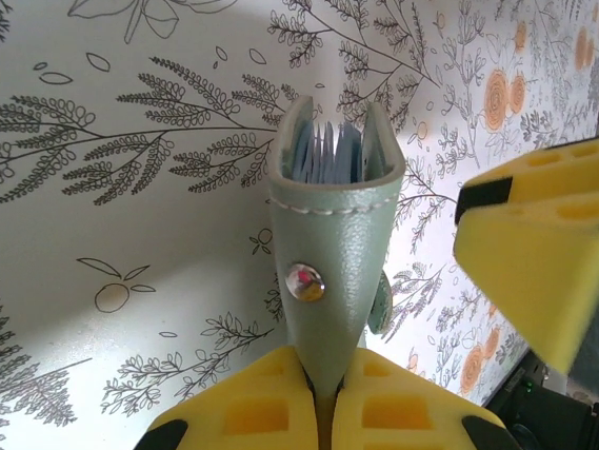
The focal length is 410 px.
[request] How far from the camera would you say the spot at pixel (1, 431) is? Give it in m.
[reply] 0.096m, roughly.
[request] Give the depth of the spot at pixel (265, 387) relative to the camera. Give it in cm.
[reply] 7.4cm.
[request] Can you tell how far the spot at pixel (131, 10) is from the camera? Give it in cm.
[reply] It's about 10.0cm away.
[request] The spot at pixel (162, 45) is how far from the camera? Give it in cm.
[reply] The camera is 10.6cm from the spot at pixel (162, 45).
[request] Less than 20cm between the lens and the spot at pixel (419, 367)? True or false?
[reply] False
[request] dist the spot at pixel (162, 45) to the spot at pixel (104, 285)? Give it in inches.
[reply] Approximately 2.5in.
